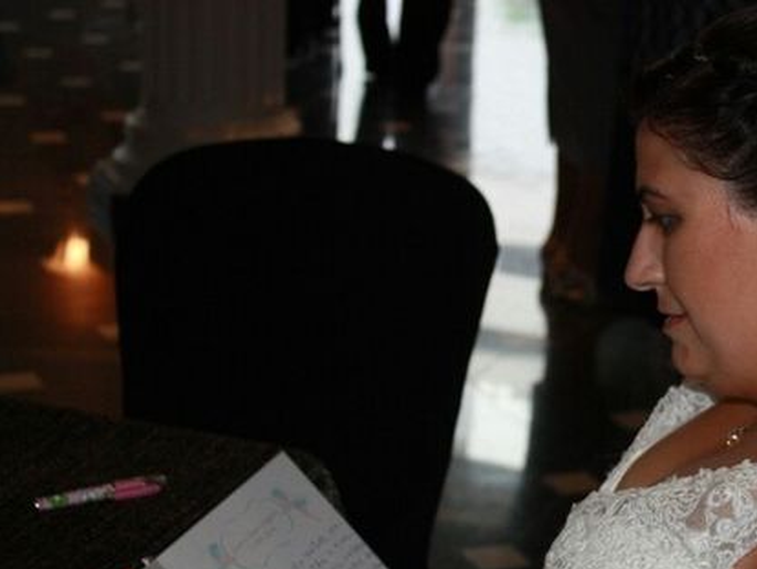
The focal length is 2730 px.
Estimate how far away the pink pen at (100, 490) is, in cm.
211.0
